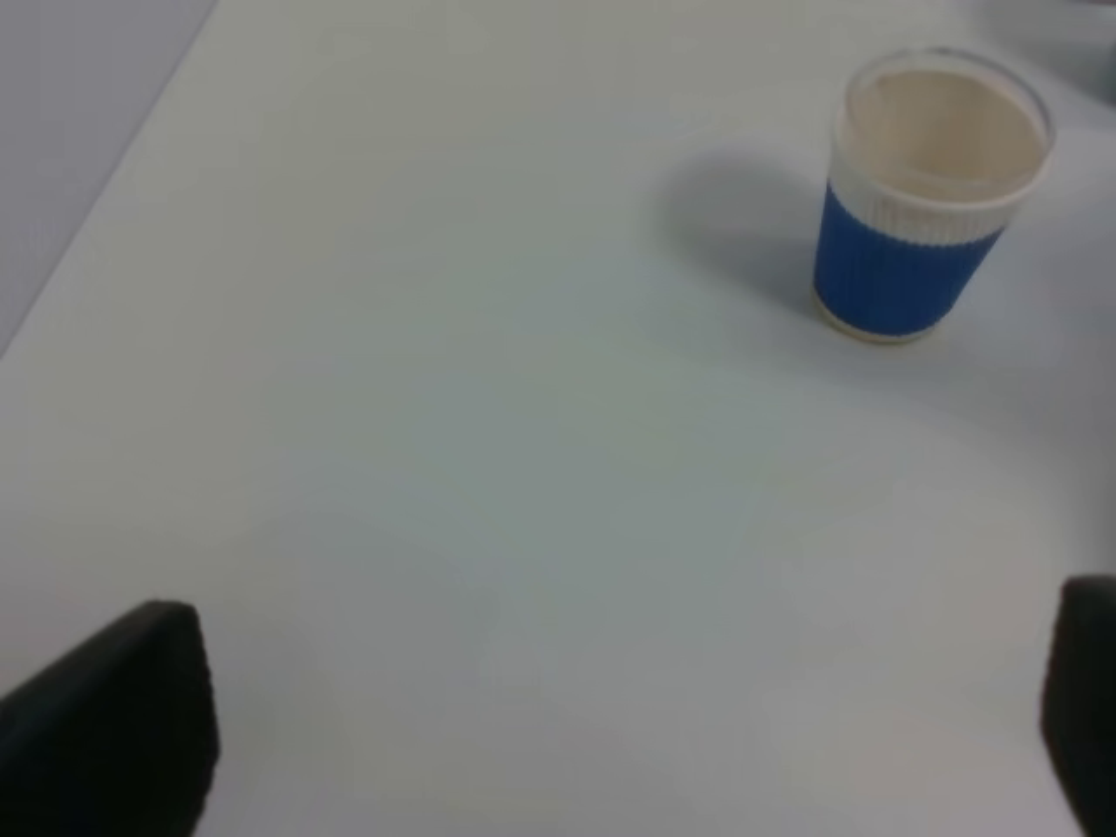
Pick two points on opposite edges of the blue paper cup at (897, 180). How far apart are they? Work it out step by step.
Actual size ≈ 6.7 cm
Edges: (832, 136), (993, 245)
Apparent size = √((993 − 832)² + (245 − 136)²) = 194 px
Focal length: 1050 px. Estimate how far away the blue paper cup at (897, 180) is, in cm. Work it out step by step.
Distance = focal length × actual size ÷ apparent size = 1050 × 6.7 ÷ 194 = 36.3 cm
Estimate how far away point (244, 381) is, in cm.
41.6
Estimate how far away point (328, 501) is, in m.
0.383
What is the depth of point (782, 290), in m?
0.443
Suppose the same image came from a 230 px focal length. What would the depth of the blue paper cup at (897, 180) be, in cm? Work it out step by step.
Distance = focal length × actual size ÷ apparent size = 230 × 6.7 ÷ 194 = 7.9 cm
